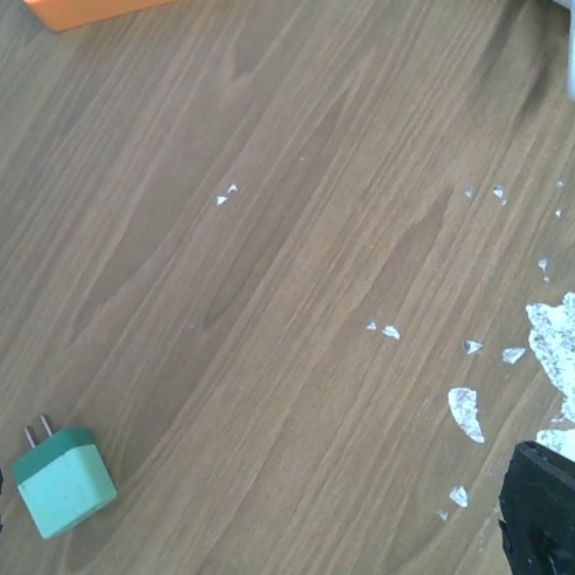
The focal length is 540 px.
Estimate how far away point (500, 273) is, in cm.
26.9
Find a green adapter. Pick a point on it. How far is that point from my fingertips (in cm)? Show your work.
Where the fingertips would meet: at (247, 480), depth ≈ 9.5 cm
Green adapter: at (63, 480), depth ≈ 28.2 cm
Forward = object depth − fingertip depth = 28.2 − 9.5 = 18.7 cm
Right of the fingertips ≈ -9.5 cm
Down from the fingertips ≈ 6.8 cm
Distance = √(forward² + right² + down²) = √(18.7² + (-9.5)² + 6.8²) = 22.0 cm
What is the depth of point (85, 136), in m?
0.358
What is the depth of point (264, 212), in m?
0.311
